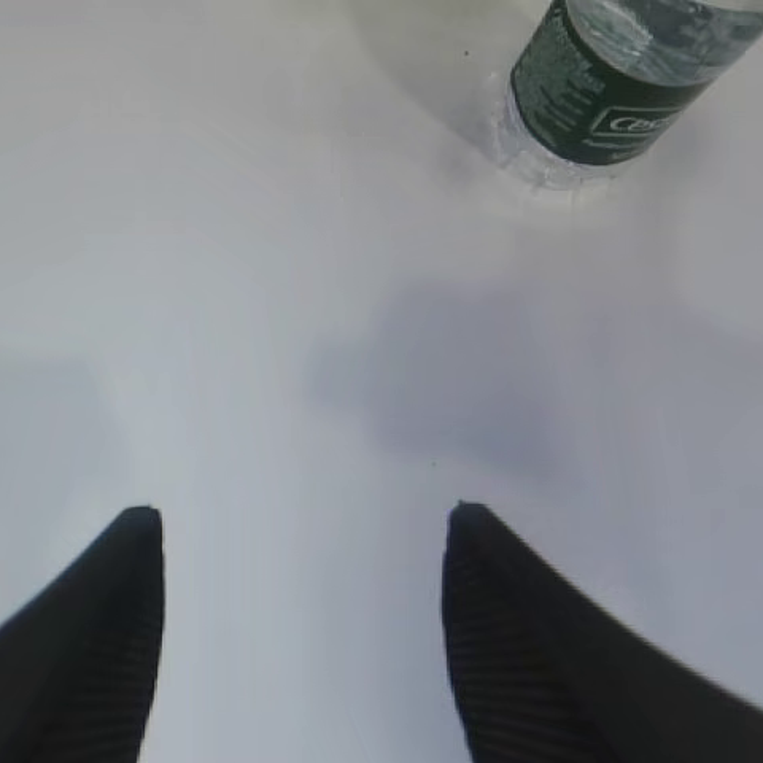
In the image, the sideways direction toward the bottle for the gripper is right.
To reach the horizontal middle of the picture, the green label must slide left.
